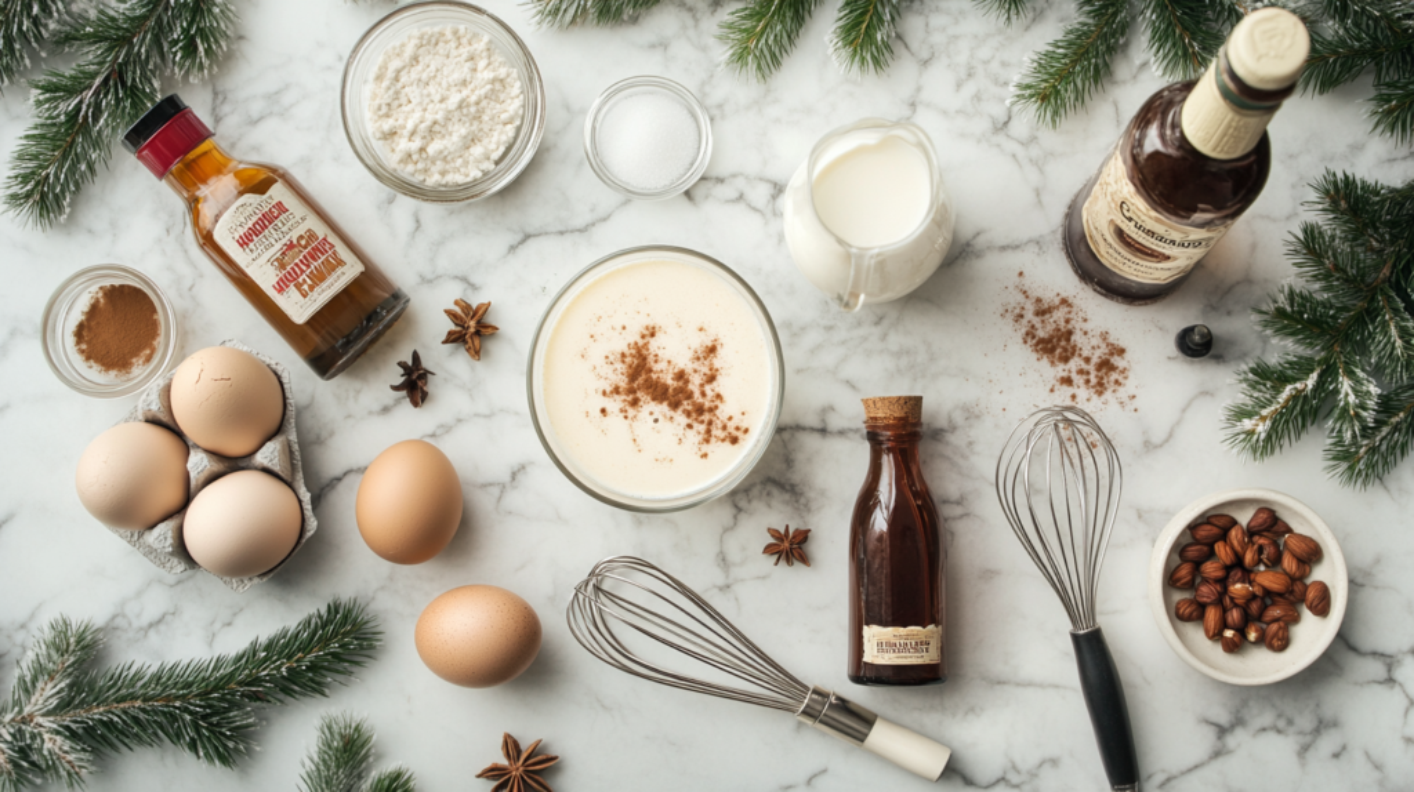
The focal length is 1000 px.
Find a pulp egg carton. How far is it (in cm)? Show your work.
Position in the image: (217, 468)
Edges: (174, 571), (274, 360)
Apparent size = √((274 − 174)² + (571 − 360)²) = 233 px
Actual size ≈ 11.9 cm
Distance from the camera = focal length × actual size ÷ apparent size = 1000 × 11.9 ÷ 233 = 51.1 cm
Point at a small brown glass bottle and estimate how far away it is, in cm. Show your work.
Position in the image: (896, 558)
Edges: (894, 398), (899, 682)
Apparent size = √((899 − 894)² + (682 − 398)²) = 284 px
Actual size ≈ 14.0 cm
Distance from the camera = focal length × actual size ÷ apparent size = 1000 × 14.0 ÷ 284 = 49.3 cm
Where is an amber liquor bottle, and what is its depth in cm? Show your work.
Position in the image: (1186, 166)
Edges: (1097, 290), (1297, 18)
Apparent size = √((1297 − 1097)² + (290 − 18)²) = 338 px
Actual size ≈ 13.9 cm
Distance from the camera = focal length × actual size ÷ apparent size = 1000 × 13.9 ÷ 338 = 41.1 cm
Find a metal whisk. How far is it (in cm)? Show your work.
Position in the image: (711, 642)
Edges: (576, 588), (943, 766)
Apparent size = √((943 − 576)² + (766 − 588)²) = 408 px
Actual size ≈ 21.7 cm
Distance from the camera = focal length × actual size ÷ apparent size = 1000 × 21.7 ÷ 408 = 53.2 cm
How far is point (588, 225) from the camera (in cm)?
54.8
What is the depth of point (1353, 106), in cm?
52.0
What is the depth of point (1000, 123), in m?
0.53
